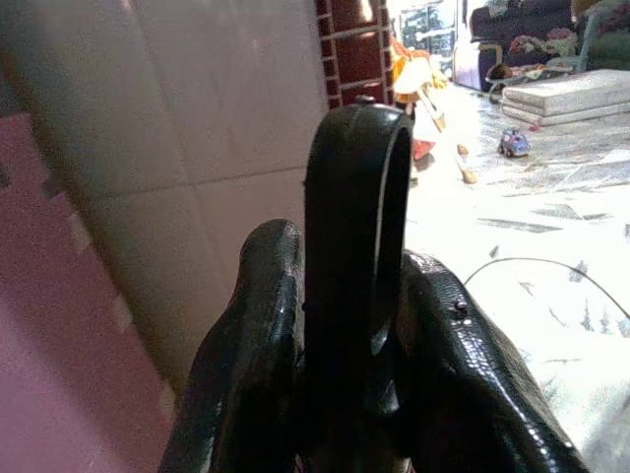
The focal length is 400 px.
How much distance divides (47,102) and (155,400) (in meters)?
0.368

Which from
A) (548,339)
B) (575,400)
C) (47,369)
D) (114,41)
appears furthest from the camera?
(548,339)

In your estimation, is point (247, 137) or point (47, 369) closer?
point (47, 369)

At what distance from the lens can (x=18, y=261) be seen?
0.334 meters

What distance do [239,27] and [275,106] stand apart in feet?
0.268

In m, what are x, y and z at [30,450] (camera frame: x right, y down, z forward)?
(-0.223, 0.167, 0.308)

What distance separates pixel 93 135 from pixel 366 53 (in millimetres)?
312

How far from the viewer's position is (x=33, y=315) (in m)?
0.338

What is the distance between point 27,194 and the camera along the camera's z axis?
1.191 feet

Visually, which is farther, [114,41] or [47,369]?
[114,41]

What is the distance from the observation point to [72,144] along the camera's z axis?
451mm

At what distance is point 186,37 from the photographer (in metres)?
0.393

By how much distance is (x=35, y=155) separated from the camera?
397 mm

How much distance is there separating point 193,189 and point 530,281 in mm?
1235

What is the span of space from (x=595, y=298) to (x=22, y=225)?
142.3cm

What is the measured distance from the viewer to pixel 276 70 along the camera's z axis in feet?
1.325

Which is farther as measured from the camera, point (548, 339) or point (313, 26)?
point (548, 339)

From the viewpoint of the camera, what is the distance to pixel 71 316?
1.253 ft

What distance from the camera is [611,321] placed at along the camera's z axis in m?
1.126

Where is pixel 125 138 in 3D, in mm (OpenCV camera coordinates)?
(-217, -109, 447)

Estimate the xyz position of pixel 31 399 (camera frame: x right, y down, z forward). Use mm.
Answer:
(-230, 131, 318)

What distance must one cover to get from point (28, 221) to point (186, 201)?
0.544 ft

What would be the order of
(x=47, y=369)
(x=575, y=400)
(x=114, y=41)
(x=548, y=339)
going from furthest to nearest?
(x=548, y=339) > (x=575, y=400) > (x=114, y=41) > (x=47, y=369)
